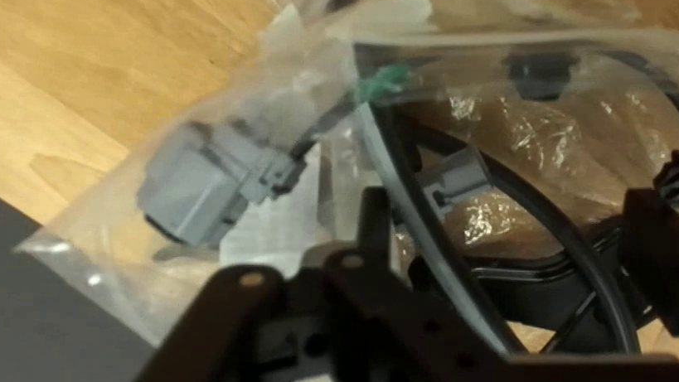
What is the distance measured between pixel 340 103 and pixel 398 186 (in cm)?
3.0

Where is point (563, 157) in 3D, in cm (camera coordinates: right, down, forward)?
(8.2, -1.2, 21.5)

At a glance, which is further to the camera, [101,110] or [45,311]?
[45,311]

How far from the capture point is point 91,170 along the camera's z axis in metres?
0.276

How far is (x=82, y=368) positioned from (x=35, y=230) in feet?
0.308

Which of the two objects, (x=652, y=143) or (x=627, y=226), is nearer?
(x=627, y=226)

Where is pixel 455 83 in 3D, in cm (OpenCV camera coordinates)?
(4.0, -3.7, 20.3)

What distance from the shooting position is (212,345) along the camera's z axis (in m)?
0.098

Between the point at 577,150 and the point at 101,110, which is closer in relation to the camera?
the point at 577,150

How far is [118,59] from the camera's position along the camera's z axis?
0.240 metres

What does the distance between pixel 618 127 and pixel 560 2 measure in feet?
0.169

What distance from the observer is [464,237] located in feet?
0.788

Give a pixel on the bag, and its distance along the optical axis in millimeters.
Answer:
(545, 142), 213 millimeters

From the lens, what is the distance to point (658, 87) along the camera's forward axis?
0.190 meters

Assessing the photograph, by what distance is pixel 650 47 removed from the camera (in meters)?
0.182

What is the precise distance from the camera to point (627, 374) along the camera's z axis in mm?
89

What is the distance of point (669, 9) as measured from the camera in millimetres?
178
